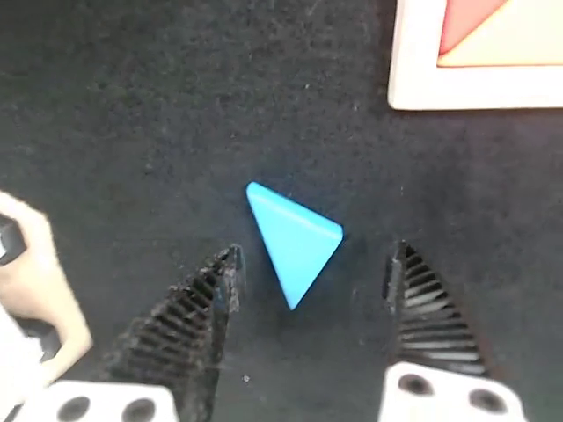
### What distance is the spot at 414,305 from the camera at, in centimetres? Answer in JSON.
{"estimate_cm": 9.9}

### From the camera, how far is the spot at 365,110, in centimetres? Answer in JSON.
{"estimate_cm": 11.8}

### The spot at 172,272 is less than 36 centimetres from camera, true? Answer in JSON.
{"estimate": true}

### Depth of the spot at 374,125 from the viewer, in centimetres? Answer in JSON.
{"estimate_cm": 11.9}

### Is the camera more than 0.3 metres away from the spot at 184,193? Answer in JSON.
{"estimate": false}

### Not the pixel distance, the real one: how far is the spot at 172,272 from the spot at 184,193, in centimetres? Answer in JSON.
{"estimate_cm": 3.6}

